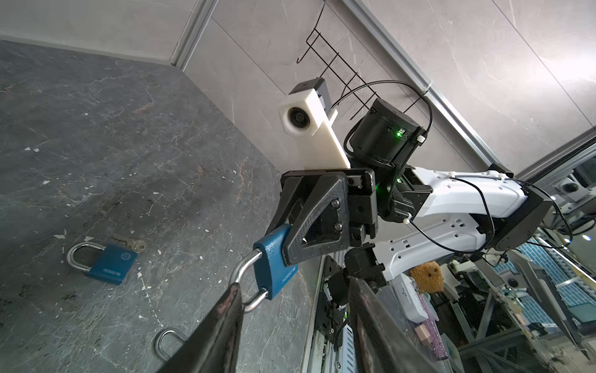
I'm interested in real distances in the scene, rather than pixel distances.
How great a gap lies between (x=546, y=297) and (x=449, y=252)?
14.38 inches

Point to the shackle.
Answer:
[247,271]

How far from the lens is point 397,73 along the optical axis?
1.935ft

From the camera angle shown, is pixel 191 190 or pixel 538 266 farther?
pixel 538 266

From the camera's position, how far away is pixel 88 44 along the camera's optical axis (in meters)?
0.47

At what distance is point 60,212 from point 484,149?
88.1 cm

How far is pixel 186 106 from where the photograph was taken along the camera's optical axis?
579 millimetres

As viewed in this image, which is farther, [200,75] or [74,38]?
[200,75]

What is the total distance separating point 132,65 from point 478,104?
36.27 inches

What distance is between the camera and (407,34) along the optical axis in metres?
0.56

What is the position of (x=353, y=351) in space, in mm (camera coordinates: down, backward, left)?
(340, -434, -116)

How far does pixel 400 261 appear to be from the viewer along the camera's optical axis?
1.349ft

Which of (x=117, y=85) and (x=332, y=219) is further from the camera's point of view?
(x=117, y=85)

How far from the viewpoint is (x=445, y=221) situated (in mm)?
414

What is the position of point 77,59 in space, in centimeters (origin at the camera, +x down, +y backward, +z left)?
(-22.1, -42.1, 44.7)

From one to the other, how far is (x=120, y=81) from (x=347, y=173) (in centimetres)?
55.2

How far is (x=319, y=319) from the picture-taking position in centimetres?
42.5

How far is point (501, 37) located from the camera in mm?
516
